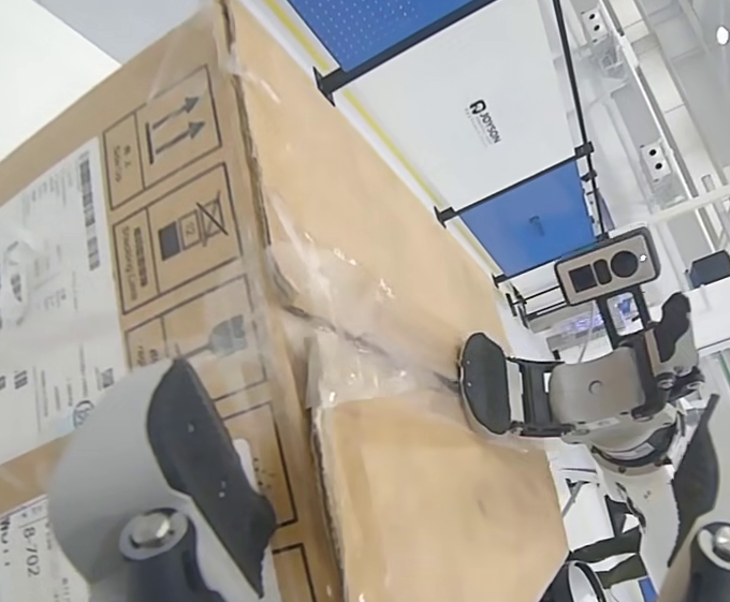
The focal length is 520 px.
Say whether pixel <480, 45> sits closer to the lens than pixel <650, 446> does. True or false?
False
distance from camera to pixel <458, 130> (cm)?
301.0 cm
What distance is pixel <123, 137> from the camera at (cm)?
19.0 cm
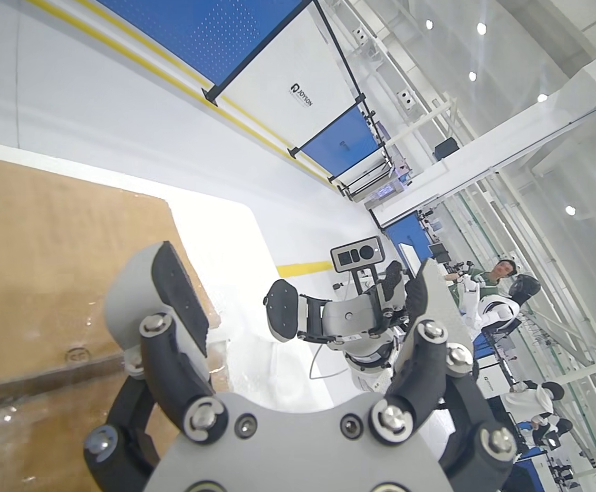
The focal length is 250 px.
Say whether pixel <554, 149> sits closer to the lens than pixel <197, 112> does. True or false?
False
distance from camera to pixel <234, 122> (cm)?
237.6 cm
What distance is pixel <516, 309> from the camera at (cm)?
202.7 cm
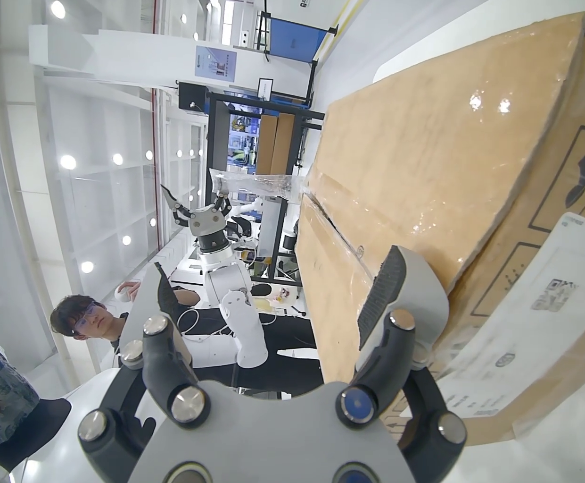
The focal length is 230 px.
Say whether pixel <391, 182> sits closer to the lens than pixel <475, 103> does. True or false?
False
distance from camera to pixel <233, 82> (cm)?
366.2 cm
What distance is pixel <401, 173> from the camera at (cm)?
11.6 cm
